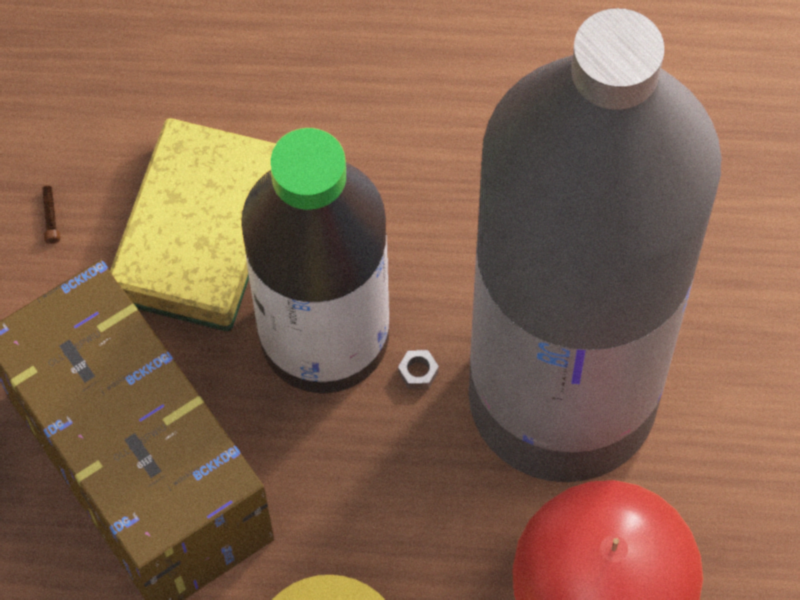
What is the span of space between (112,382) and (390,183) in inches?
7.60

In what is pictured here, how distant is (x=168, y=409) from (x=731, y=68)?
13.53 inches

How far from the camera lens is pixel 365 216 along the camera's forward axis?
0.908 m

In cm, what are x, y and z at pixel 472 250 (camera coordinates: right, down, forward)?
(3.5, -2.4, 105.1)

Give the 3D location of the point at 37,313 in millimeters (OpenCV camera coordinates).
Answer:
(-158, 6, 958)

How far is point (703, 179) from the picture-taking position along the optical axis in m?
0.793

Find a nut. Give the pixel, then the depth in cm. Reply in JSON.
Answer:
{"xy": [414, 359], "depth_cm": 102.3}

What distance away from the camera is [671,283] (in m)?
0.828

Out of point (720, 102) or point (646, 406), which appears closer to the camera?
point (646, 406)

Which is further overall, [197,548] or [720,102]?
[720,102]

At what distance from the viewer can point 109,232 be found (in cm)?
105.6

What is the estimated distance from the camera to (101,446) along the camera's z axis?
3.060ft

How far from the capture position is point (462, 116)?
3.546 ft

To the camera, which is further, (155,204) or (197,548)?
(155,204)

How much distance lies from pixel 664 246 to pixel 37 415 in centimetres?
29.8

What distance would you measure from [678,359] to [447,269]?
0.117 metres

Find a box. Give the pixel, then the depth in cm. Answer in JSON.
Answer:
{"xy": [131, 437], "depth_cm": 93.4}

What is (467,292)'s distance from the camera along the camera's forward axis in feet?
3.418

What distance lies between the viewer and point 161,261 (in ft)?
3.357
